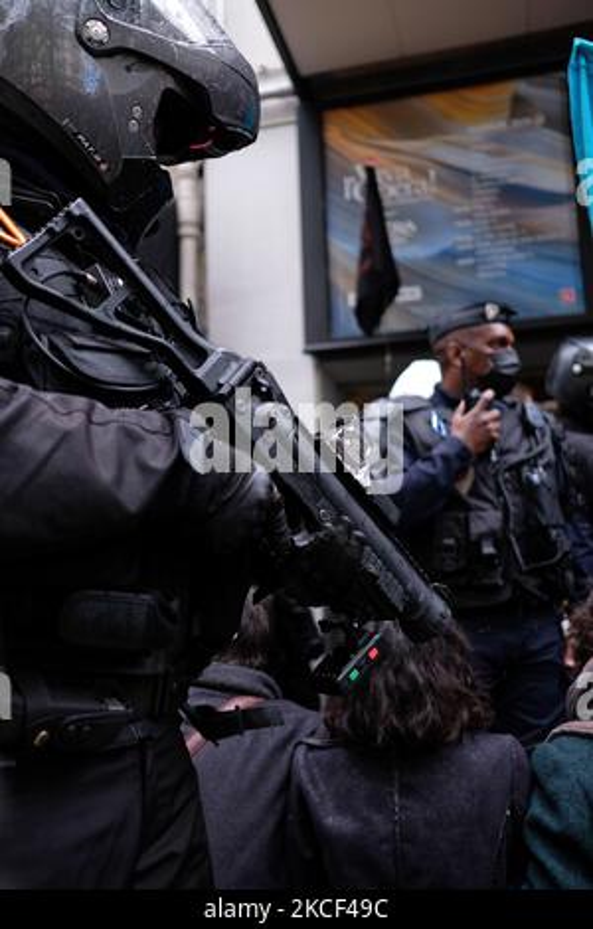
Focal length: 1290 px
* **farther from camera (pixel [459, 392] vs the weapon sling strap):** Pixel [459, 392]
* **distance from camera to the black tactical vest at [495, 510]:** 349 cm
* **the police officer wearing cap at [493, 516] depth value:** 347 cm
